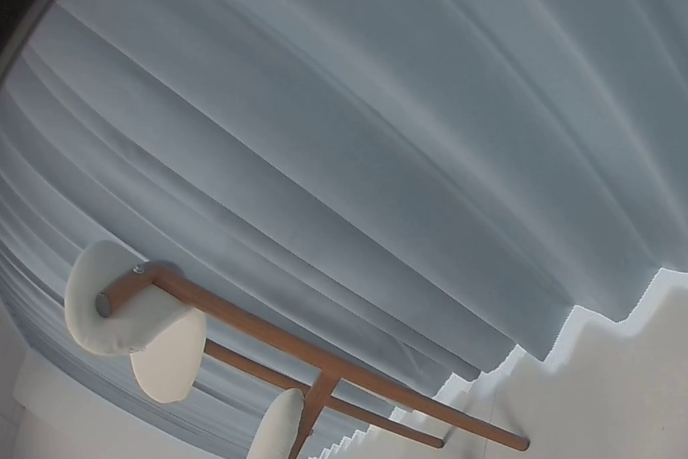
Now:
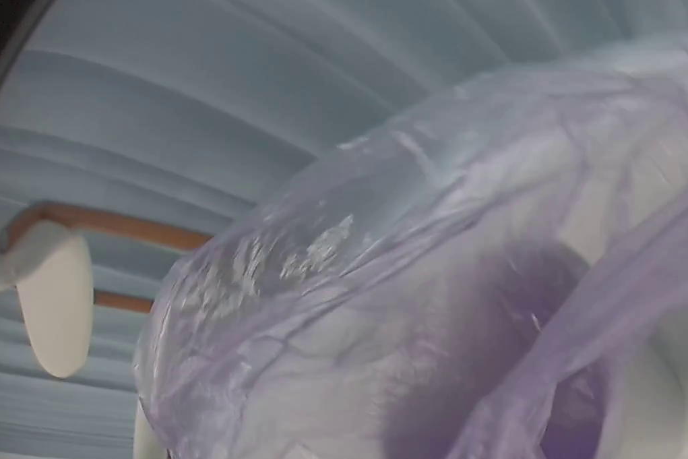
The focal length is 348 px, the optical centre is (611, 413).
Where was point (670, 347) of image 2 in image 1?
out of view
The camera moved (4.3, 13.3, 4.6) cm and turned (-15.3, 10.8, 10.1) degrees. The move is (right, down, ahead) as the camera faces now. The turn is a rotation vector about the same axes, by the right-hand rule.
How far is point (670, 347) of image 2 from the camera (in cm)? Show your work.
Same point in image 1: out of view, so can't triangulate
Depth by eye: about 41.1 cm
